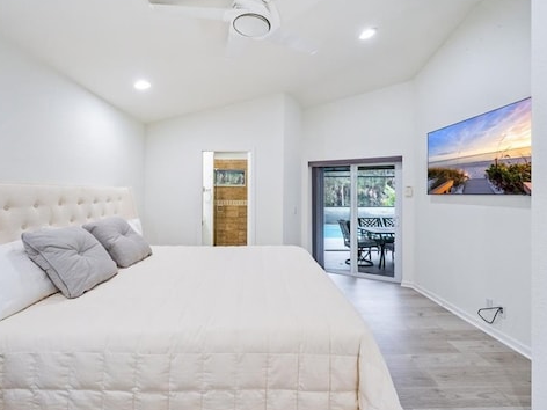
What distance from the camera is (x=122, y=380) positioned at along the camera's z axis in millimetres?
1173

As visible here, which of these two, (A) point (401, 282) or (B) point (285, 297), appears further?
(A) point (401, 282)

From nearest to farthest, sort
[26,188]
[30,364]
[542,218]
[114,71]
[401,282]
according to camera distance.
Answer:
[30,364], [542,218], [26,188], [114,71], [401,282]

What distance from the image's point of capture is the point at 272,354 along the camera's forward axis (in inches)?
48.1

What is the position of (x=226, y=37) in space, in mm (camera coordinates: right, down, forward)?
(-379, -1335, 2158)

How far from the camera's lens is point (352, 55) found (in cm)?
297

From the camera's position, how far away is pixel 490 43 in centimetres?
251

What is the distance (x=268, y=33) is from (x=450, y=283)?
305 cm

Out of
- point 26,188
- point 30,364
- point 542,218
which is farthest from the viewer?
point 26,188

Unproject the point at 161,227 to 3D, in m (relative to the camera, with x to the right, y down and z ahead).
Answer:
(-1.62, 0.31, 3.99)

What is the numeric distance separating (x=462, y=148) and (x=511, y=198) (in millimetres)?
671

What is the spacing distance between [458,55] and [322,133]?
1936mm

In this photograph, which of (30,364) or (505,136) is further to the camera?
(505,136)

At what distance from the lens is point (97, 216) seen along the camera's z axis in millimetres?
2599

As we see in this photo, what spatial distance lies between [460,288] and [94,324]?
321 cm

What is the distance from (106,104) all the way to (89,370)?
266cm

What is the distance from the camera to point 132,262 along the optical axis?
2230 millimetres

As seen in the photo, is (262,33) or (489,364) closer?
(262,33)

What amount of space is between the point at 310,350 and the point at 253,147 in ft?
10.2

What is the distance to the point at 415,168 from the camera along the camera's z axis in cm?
376

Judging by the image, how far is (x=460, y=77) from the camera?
2.86 m

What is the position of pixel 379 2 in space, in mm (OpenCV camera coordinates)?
(818, -1581, 2158)

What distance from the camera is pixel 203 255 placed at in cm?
258
